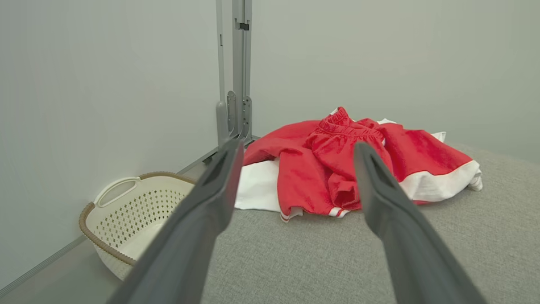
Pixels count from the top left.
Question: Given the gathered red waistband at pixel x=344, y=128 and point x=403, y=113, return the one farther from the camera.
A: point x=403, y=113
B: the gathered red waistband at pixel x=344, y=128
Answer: A

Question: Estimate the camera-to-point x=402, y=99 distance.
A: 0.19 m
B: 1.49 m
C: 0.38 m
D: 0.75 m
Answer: D

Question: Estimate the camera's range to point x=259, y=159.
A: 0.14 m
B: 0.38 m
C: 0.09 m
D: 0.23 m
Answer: B

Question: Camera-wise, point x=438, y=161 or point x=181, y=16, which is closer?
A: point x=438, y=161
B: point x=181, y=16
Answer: A

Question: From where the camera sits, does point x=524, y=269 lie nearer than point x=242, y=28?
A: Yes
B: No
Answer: A

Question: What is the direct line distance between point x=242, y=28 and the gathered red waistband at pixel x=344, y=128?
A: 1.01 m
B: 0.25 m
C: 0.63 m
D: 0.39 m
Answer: C

